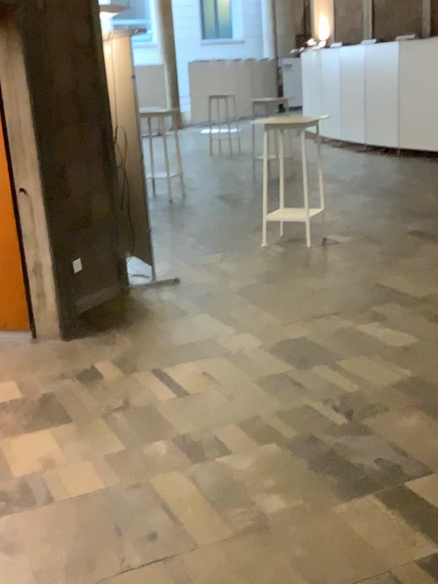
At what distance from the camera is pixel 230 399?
4.19 meters

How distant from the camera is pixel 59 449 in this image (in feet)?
12.4

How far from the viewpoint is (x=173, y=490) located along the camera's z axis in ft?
10.9

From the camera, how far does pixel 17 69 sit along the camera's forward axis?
15.9 feet

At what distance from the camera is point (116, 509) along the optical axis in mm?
3199

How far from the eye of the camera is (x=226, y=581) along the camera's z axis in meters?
2.70

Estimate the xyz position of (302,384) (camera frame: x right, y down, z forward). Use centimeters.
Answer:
(45, 49, 431)

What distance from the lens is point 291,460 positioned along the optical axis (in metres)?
3.50

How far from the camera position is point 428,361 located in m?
4.48

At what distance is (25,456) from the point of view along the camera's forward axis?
372 centimetres
